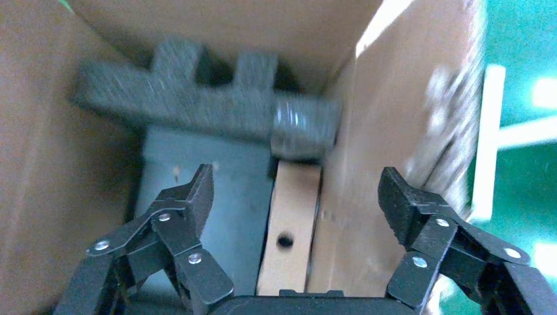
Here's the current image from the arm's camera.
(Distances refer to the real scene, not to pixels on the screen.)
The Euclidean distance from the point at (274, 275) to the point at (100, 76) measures 28.2 cm.
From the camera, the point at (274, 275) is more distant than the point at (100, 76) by 6.6 cm.
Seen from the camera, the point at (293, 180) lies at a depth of 34.4 cm.
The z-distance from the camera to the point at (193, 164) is 35.1 cm.
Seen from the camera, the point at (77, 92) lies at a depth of 27.3 cm.
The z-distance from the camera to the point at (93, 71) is 27.5 cm.
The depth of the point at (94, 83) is 27.3 cm.
